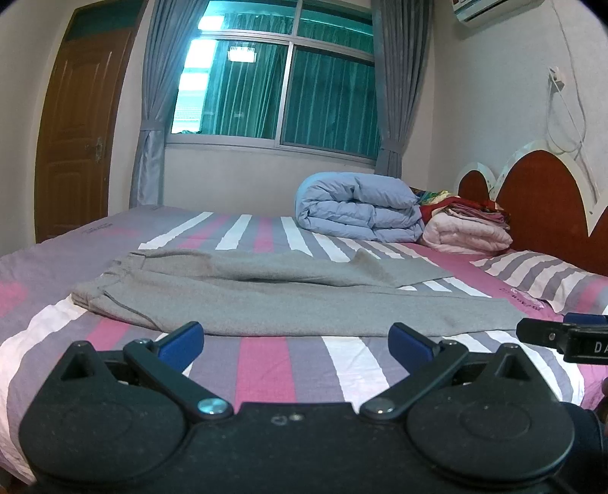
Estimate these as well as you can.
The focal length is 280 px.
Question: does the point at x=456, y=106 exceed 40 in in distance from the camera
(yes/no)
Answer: yes

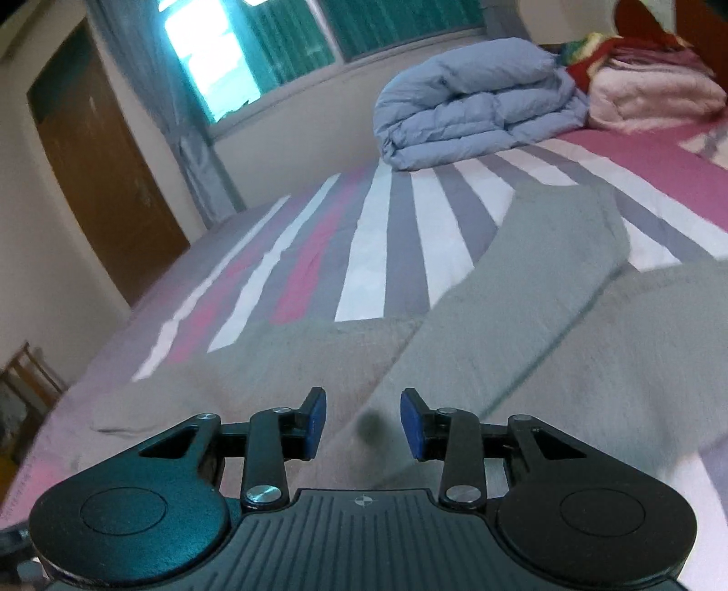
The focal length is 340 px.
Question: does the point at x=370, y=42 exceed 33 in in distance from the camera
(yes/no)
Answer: yes

